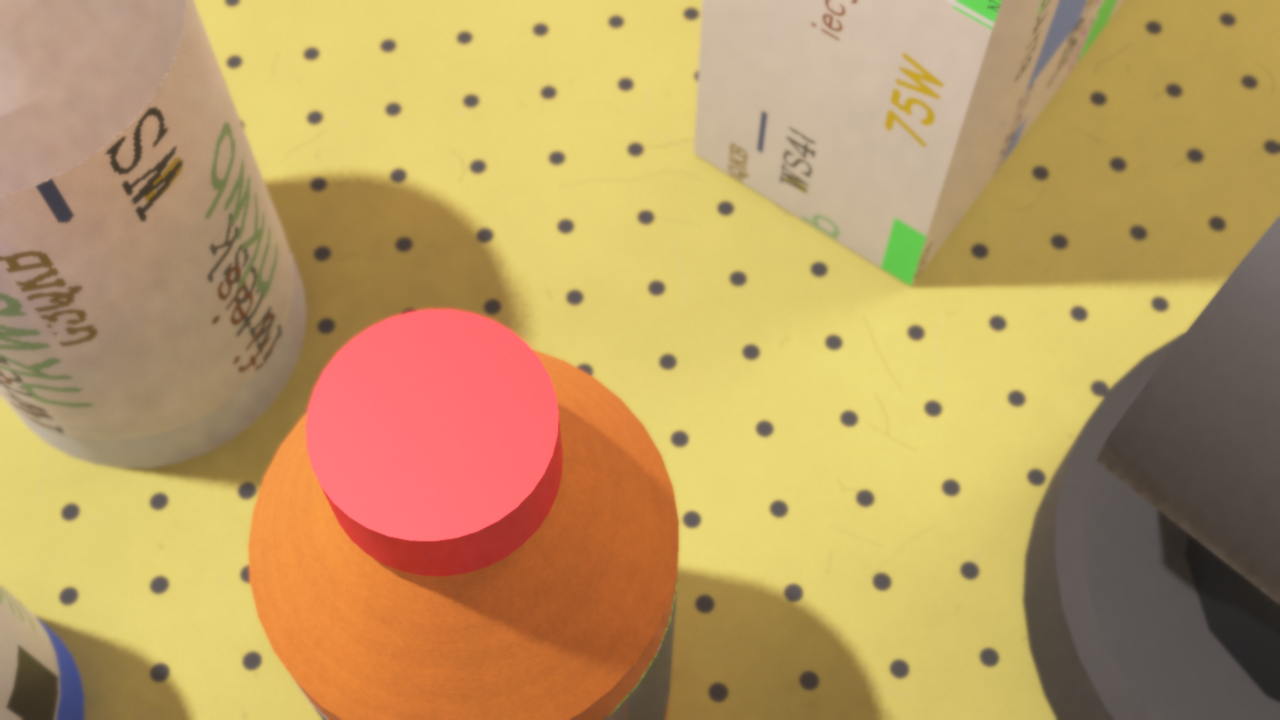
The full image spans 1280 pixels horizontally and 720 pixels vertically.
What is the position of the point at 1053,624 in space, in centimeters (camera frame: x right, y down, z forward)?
(7.4, 4.8, 29.7)

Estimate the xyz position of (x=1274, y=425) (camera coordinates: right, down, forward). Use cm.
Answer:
(8.3, 0.9, 21.6)

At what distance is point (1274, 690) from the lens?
0.904 feet

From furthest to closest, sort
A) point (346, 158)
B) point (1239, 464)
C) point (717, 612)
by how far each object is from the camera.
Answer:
point (346, 158) → point (717, 612) → point (1239, 464)

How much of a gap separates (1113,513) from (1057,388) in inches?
2.12

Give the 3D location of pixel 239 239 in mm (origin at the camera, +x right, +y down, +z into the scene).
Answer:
(-72, -22, 296)

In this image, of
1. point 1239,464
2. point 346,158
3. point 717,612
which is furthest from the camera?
point 346,158

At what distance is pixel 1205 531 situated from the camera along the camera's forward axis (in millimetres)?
241

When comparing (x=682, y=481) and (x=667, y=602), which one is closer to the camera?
(x=667, y=602)

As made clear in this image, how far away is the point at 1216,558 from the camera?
0.276 metres

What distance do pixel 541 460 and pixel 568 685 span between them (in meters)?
0.040

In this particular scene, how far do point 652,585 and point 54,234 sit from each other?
108mm

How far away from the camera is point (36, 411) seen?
1.030 ft

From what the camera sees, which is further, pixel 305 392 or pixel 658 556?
pixel 305 392

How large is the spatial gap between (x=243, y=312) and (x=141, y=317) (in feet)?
0.091

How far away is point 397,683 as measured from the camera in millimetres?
214

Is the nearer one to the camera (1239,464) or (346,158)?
(1239,464)

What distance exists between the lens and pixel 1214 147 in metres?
0.368

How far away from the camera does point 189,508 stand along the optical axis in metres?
0.331

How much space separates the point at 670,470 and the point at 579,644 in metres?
0.119

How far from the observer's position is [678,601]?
0.323m

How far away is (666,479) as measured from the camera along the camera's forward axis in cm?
23.5

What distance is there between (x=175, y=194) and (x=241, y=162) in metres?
0.026
